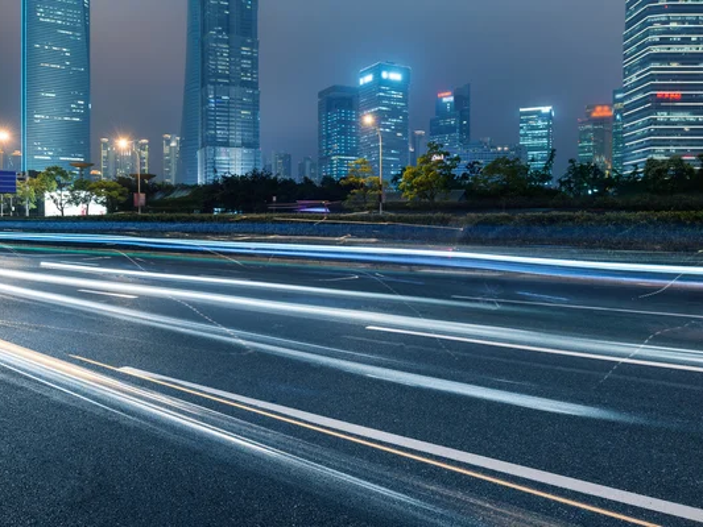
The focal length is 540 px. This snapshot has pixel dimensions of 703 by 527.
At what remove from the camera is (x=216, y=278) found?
53.6 feet

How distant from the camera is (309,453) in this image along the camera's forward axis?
445 cm

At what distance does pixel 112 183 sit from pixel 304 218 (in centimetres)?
4080

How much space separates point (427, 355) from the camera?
7.66 metres

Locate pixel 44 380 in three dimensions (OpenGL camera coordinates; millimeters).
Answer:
(-3734, -1418, -6470)

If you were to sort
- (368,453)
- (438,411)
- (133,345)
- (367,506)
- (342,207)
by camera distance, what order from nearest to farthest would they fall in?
(367,506)
(368,453)
(438,411)
(133,345)
(342,207)

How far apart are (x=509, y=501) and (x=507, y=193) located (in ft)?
187

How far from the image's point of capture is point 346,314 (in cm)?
1073

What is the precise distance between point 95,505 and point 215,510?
0.87 m

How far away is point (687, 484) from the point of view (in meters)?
4.00

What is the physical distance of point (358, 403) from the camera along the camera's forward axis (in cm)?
566

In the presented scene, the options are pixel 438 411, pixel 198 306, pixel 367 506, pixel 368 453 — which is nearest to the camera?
pixel 367 506

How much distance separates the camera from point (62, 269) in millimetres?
18882

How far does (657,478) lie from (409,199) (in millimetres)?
53622

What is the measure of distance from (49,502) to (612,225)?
2410 cm

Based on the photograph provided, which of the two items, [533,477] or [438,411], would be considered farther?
[438,411]

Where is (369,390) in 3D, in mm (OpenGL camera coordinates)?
(205, -1432, -6103)

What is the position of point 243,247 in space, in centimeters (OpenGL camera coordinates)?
(-541, 82, -2692)

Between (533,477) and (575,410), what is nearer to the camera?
(533,477)

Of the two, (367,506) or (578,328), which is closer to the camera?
(367,506)

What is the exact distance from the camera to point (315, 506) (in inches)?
145

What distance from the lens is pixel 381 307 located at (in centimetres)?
1149

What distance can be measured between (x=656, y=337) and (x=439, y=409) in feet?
16.7
